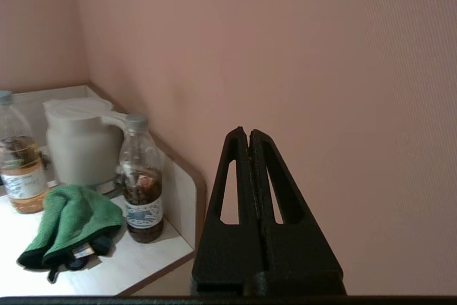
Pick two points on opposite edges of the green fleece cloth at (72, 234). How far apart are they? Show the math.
Actual span ≈ 11.3 cm
Edges: (41, 221), (108, 250)
Span in pixels = √((108 − 41)² + (250 − 221)²) = 73 px
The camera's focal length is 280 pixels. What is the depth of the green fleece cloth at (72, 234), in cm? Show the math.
Depth = focal length × actual span / span in pixels = 280 × 11.3 / 73 = 43.3 cm
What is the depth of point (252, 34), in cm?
28.9
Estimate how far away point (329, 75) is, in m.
0.240
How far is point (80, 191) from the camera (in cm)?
47.5
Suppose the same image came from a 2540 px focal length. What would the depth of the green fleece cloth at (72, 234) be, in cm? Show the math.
Depth = focal length × actual span / span in pixels = 2540 × 11.3 / 73 = 393.2 cm
